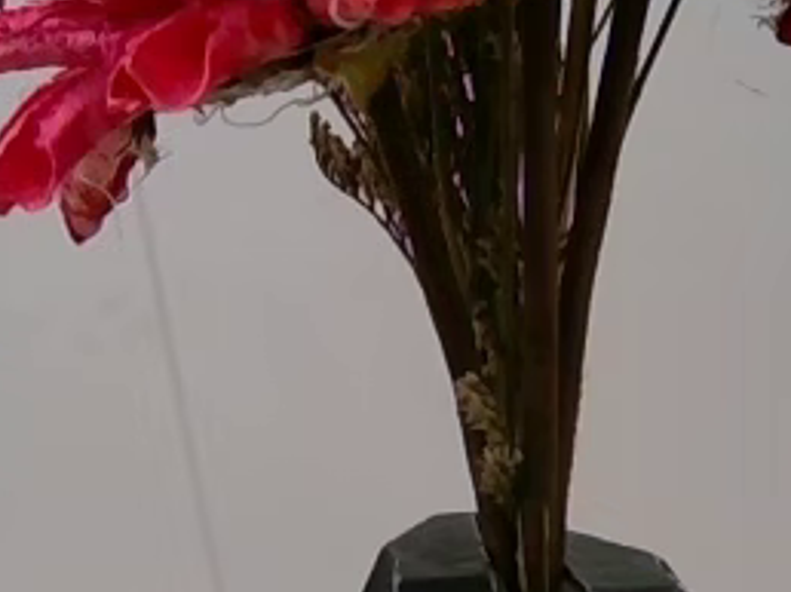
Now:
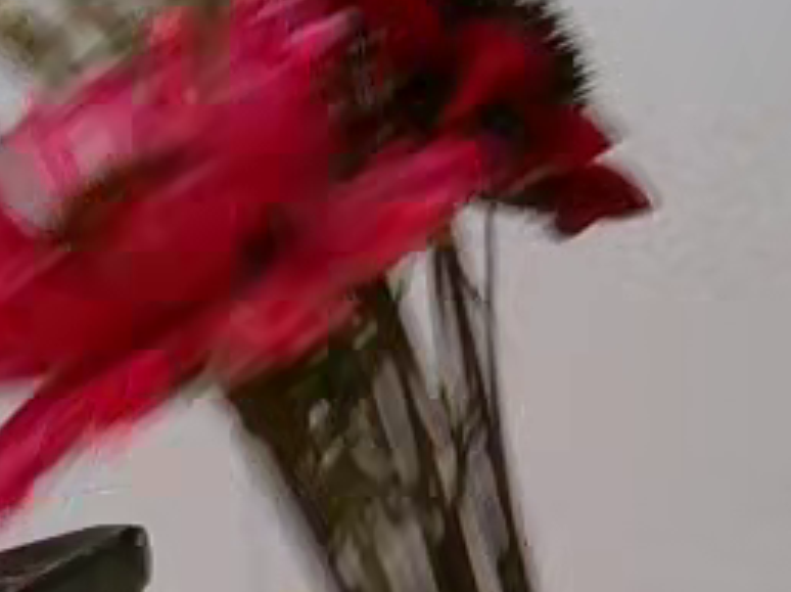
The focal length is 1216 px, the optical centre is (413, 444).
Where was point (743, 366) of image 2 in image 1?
[719, 444]
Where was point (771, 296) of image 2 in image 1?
[740, 371]
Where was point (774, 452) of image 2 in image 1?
[760, 529]
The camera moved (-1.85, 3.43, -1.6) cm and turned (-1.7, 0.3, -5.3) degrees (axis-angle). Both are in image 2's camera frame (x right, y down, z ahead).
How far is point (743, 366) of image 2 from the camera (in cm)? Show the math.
Same point in image 1: (719, 444)
Lens distortion: small
Corrected for the turn = (719, 444) rotated by (1.7, -0.3, 5.3) degrees = (713, 436)
Shift in y = 436 - 366 = 70 px
Pixels from centre = 436 - 444 = -8 px
Depth = (focal length × move down - pixels from centre × move ahead) / shift = (1216 × 3.43 - (-8) × (-1.6)) / 70 = (4170.88 - 12.8) / 70 = 4158.08 / 70 = 59.4 cm
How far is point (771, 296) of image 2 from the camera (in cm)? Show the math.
Same point in image 1: (740, 371)
Lens distortion: small
Corrected for the turn = (740, 371) rotated by (1.7, -0.3, 5.3) degrees = (741, 365)
Shift in y = 365 - 296 = 69 px
Pixels from centre = 365 - 444 = -79 px
Depth = (focal length × move down - pixels from centre × move ahead) / shift = (1216 × 3.43 - (-79) × (-1.6)) / 69 = (4170.88 - 126.4) / 69 = 4044.48 / 69 = 58.6 cm
